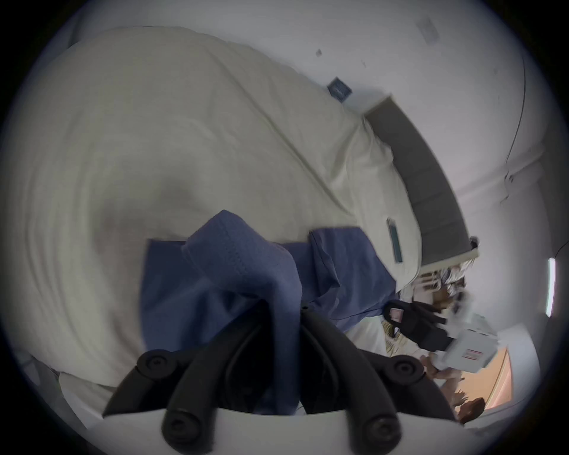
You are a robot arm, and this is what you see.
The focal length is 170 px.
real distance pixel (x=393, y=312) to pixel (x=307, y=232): 0.189 meters
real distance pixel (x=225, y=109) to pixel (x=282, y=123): 0.140 meters
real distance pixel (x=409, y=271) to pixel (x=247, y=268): 0.726 meters
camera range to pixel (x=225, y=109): 0.252 meters
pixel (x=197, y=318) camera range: 0.137 meters
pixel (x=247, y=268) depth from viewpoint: 0.090 meters
